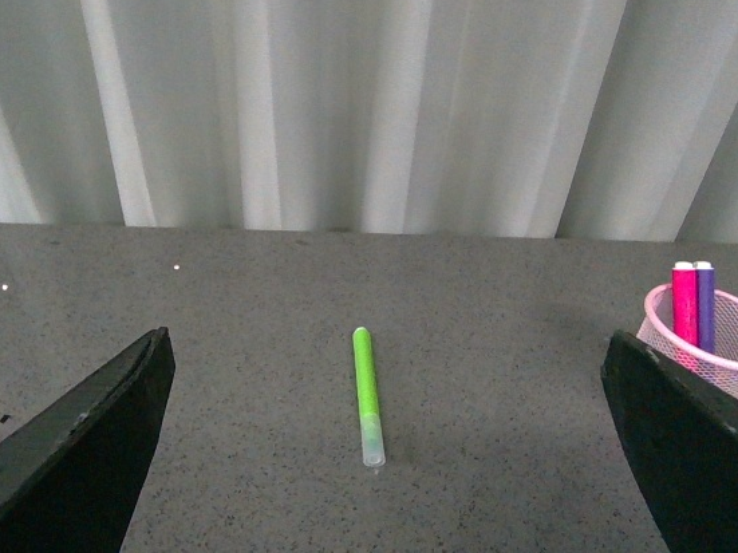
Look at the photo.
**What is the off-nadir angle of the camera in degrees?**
55 deg

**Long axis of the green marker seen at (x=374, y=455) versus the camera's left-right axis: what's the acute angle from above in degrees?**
84 deg

